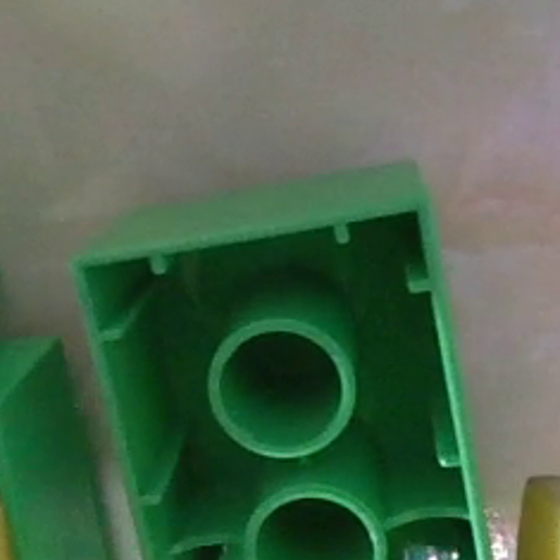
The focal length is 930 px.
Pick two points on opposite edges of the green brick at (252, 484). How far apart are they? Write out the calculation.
Actual size ≈ 3.0 cm
Edges: (134, 505), (470, 446)
Size in pixels = √((470 - 134)² + (505 - 446)²) = 341 px
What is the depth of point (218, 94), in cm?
10.0
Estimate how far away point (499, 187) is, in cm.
9.9
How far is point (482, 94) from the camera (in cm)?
9.7
